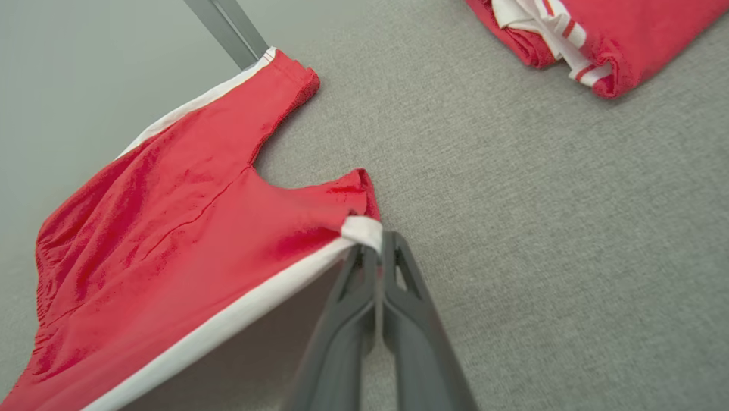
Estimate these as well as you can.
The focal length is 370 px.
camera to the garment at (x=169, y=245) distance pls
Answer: about 10.8 inches
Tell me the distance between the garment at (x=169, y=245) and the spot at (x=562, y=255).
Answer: about 10.1 inches
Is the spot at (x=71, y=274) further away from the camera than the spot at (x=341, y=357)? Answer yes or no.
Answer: yes
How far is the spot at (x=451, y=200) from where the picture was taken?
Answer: about 8.3 inches
